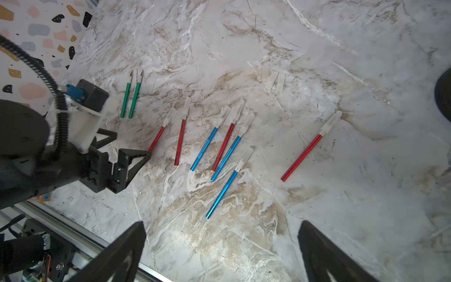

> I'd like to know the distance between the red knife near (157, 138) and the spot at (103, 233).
They're about 8.9 inches apart.
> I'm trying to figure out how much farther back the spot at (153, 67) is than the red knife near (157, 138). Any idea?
By about 2.8 inches.
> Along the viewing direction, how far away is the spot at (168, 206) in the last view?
Approximately 12.4 inches.
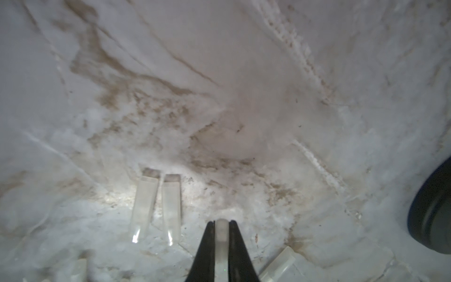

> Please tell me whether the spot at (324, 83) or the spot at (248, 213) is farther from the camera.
That's the spot at (248, 213).
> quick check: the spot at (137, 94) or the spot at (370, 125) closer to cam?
The spot at (137, 94) is the nearer one.
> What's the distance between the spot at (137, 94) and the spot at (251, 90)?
About 2.6 inches.
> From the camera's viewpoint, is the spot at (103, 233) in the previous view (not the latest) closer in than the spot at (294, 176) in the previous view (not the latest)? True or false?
false
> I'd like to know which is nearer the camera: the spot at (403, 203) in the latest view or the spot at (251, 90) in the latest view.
The spot at (251, 90) in the latest view is closest.
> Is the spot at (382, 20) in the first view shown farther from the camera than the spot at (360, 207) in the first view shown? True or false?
true
